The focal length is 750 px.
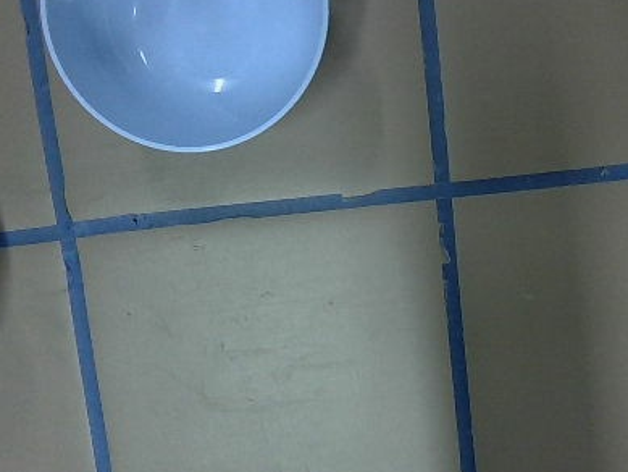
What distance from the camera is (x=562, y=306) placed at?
18.51 inches

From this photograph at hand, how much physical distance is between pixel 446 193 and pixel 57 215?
0.248 meters

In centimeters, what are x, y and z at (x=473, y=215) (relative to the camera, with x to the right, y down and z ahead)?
(10.1, -1.3, 46.9)

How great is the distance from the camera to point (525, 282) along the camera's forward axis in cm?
47.1

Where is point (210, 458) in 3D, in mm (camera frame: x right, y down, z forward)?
(-68, 148, 507)

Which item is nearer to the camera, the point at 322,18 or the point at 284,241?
the point at 322,18

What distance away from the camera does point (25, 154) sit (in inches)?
19.39

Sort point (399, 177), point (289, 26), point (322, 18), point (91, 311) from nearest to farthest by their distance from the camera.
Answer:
point (322, 18) < point (289, 26) < point (399, 177) < point (91, 311)

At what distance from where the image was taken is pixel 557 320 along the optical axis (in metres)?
0.471

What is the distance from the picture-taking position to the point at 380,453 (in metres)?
0.495

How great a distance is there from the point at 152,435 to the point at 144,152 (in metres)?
0.186

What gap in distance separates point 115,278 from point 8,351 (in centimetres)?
8.7

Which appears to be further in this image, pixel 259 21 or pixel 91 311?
pixel 91 311

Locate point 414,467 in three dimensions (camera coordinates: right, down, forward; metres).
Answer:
(0.067, 0.154, 0.494)

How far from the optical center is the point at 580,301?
18.44 inches

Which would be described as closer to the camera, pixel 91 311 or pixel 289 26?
pixel 289 26

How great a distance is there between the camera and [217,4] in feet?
1.502

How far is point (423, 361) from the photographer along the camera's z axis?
0.484 m

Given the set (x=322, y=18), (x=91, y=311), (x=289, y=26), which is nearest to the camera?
(x=322, y=18)

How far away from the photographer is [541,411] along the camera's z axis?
18.91 inches

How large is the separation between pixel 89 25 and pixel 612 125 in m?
0.315

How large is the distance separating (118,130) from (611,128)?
0.957 feet

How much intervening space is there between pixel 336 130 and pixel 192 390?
19.4 centimetres
